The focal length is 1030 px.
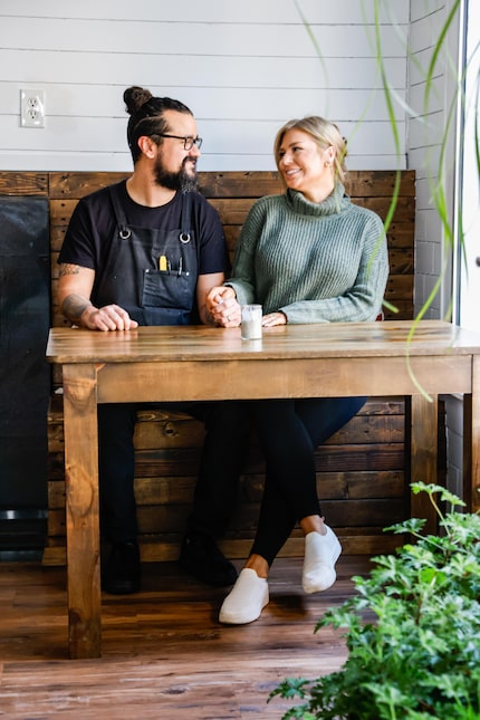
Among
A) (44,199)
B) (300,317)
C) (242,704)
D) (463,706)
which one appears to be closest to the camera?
(463,706)

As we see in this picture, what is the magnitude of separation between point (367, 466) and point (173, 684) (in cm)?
114

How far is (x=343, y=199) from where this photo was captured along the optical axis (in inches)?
129

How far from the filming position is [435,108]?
3592mm

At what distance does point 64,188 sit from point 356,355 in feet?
5.36

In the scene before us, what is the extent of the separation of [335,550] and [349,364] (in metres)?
0.61

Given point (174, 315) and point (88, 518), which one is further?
point (174, 315)

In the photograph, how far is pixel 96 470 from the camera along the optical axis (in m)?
2.46

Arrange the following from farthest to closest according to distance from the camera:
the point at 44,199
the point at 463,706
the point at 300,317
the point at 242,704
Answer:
the point at 44,199, the point at 300,317, the point at 242,704, the point at 463,706

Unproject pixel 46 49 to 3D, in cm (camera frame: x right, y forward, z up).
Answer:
(-69, 367, 111)

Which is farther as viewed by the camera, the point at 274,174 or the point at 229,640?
the point at 274,174

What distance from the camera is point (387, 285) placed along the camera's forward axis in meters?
3.84

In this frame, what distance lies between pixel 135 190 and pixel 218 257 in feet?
1.12

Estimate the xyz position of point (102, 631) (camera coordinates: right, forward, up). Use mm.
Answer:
(-359, 2680, -706)

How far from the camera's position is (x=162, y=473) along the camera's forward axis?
3189mm

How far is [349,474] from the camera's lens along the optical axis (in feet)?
10.7

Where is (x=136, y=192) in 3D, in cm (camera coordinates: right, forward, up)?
(-33, 328, 53)

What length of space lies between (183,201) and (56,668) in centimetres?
154

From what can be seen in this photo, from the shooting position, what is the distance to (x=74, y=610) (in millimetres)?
2484

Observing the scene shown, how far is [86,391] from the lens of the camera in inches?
95.5

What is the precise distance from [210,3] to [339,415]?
5.44ft

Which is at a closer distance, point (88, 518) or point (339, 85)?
point (88, 518)

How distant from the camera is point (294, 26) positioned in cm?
379
